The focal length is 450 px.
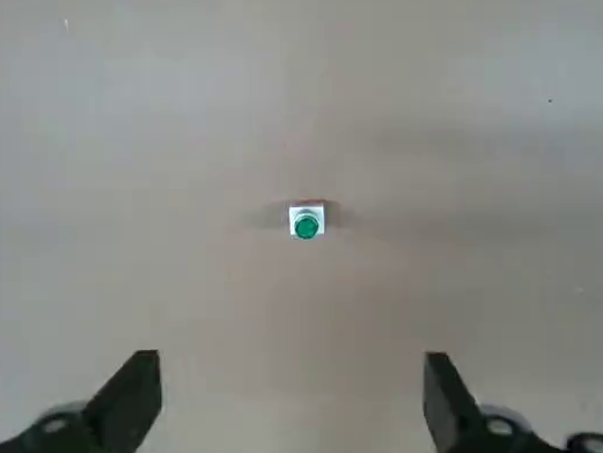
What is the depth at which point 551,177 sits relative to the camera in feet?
1.67

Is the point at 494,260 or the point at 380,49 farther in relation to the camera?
the point at 494,260

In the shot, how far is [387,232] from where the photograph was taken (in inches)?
20.91

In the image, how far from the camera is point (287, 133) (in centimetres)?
50.7

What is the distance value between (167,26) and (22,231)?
0.973 ft

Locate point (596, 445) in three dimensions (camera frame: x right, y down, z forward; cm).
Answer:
(5.9, 4.4, 8.8)

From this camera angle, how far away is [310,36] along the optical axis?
0.48 metres

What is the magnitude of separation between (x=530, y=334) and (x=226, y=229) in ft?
1.32

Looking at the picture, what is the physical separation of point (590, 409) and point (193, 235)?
561 mm

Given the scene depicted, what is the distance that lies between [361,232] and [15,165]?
0.41 metres

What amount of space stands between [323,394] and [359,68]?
40.4 centimetres

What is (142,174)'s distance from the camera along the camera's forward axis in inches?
20.61

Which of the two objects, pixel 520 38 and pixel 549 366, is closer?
pixel 520 38

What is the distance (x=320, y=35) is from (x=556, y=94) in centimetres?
27.3

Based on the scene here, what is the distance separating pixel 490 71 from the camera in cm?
48.4

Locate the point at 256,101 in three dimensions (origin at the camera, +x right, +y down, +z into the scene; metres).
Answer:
(-0.050, -0.140, 0.500)

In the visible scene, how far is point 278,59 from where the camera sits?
1.602 ft

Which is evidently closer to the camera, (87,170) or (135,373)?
(135,373)

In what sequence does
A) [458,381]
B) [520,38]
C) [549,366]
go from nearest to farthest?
[458,381]
[520,38]
[549,366]

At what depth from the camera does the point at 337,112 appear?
19.68 inches

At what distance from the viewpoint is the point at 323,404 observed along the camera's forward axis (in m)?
0.59

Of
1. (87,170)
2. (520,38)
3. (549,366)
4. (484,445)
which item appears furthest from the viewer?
(549,366)

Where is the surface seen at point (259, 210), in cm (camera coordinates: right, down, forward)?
(-4.8, -1.9, 53.0)
